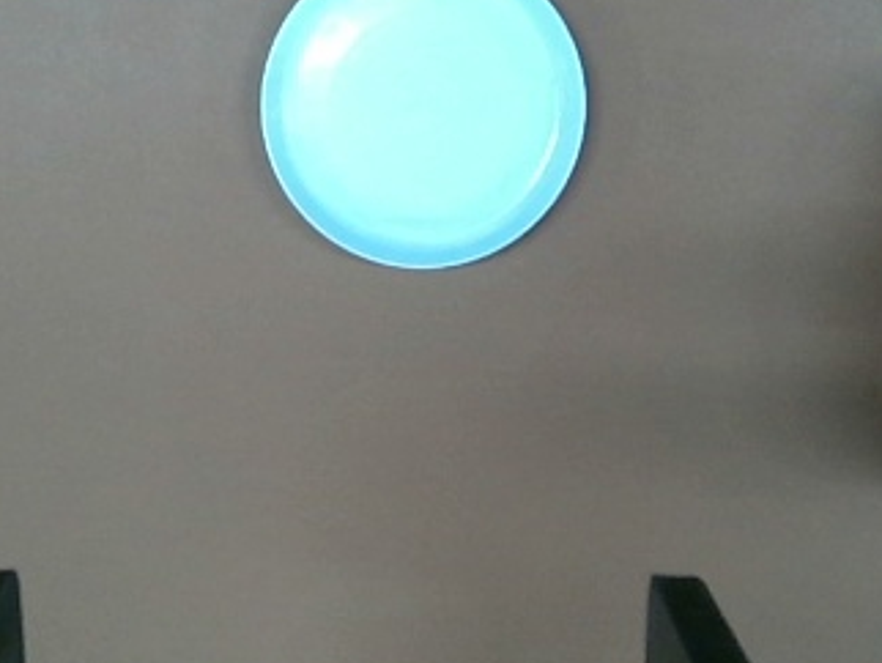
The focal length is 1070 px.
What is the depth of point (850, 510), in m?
0.641
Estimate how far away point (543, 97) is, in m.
0.613
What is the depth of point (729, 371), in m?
0.634
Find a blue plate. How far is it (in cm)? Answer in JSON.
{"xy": [425, 86], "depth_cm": 61.6}
